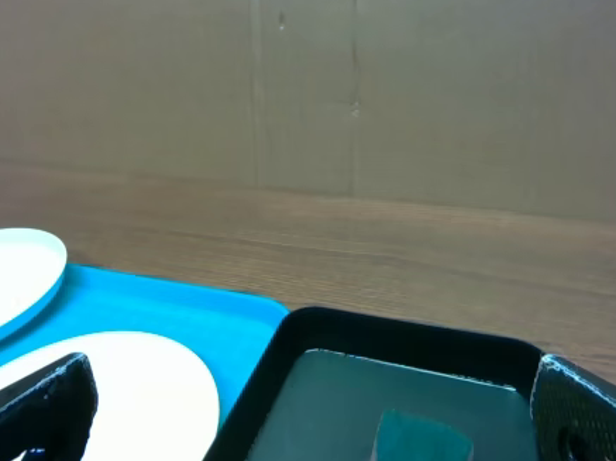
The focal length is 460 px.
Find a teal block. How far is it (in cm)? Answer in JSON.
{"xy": [420, 437], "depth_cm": 26.5}
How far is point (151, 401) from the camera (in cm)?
31.9
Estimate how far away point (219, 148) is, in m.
0.68
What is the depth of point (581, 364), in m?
0.35
